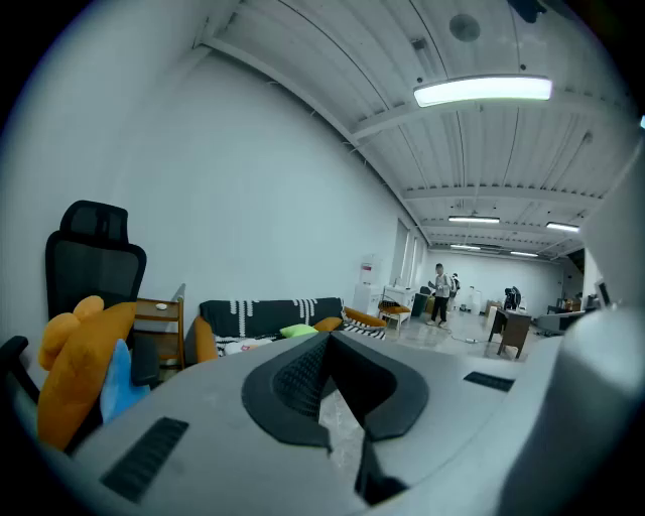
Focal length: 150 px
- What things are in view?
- There is a black office chair, plush cushions, a sofa, a wooden chair, desks, people and ceiling lights, with a gripper in front.
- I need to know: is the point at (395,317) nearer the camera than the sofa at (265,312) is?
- no
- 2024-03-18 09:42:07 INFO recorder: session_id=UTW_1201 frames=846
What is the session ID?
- UTW_1201
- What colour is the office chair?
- The office chair is black.
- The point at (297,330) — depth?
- 112 centimetres
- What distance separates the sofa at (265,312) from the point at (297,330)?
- 32 centimetres
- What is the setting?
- It is a large indoor room with white walls, a pale shiny floor and a beamed ceiling with strip lights.
